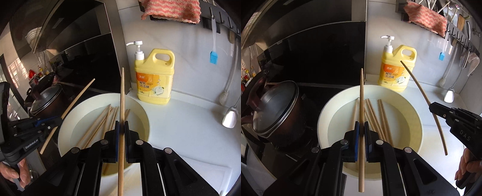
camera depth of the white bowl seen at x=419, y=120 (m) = 0.228
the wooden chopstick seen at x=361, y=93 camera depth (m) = 0.166
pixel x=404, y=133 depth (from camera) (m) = 0.255
